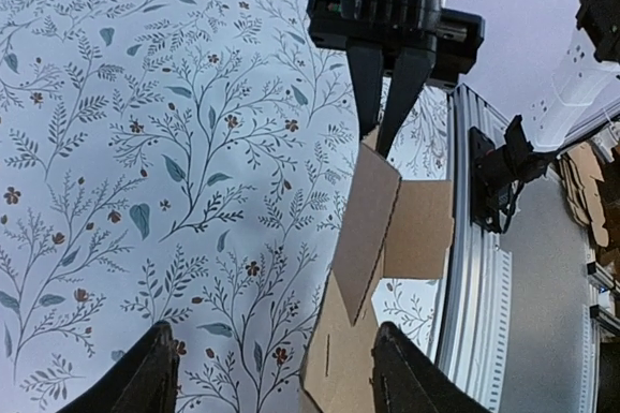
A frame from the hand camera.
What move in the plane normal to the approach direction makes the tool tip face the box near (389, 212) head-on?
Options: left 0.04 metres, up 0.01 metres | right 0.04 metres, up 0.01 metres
right 0.04 metres, up 0.01 metres
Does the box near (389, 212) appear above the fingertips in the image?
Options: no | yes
yes
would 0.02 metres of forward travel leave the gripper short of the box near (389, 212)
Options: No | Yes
Yes
